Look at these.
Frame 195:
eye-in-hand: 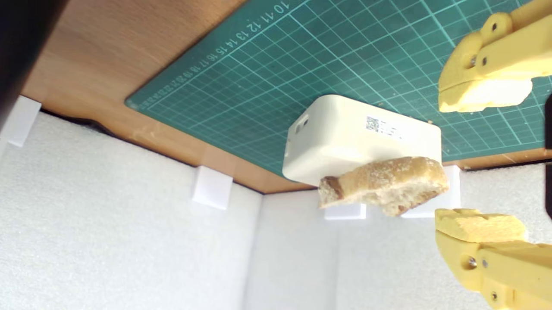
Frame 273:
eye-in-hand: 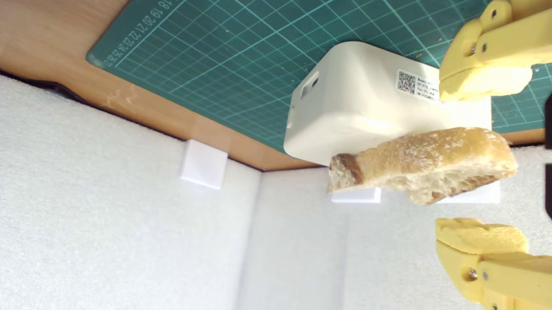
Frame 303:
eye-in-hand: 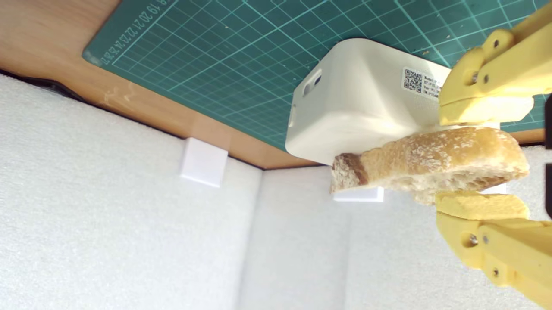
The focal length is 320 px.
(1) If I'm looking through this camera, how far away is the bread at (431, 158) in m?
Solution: 0.195 m
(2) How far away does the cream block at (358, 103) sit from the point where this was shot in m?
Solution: 0.210 m
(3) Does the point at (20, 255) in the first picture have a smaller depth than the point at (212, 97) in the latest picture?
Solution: no
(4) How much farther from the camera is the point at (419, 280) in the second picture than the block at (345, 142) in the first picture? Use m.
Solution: 0.075 m
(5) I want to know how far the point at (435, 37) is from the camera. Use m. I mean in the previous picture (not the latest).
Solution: 0.213 m
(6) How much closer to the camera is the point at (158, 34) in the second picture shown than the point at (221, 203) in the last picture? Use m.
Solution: 0.308 m
